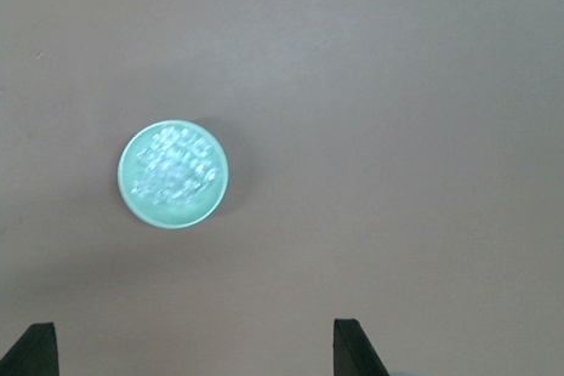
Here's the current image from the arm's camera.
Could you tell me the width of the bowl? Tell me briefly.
Best guess: 5.4 in.
